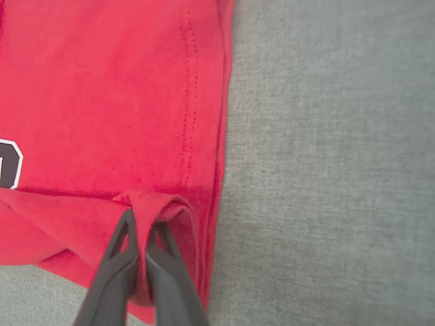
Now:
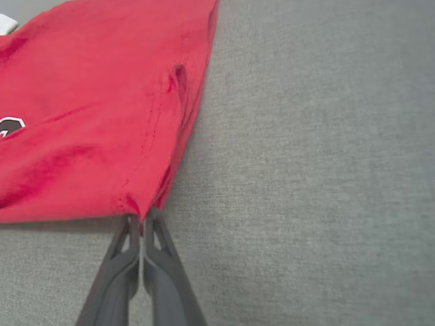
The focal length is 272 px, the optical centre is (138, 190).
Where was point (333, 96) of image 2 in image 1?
[392, 278]
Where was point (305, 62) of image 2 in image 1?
[369, 202]
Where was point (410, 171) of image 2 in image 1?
out of view
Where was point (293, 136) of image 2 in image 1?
[321, 317]
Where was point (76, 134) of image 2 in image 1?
[67, 223]
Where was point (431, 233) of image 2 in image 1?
out of view
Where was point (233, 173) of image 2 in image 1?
out of view
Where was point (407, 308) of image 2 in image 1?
out of view
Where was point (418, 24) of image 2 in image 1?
out of view
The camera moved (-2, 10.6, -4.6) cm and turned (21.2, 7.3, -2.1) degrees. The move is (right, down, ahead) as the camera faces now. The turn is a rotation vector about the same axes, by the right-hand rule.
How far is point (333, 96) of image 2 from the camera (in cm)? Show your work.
Match in image 1: (392, 278)
Lens distortion: too large to triangulate
Depth by eye: about 12.4 cm
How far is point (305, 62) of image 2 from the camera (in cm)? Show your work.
Match in image 1: (369, 202)
Lens distortion: too large to triangulate
Depth by eye: about 13.7 cm
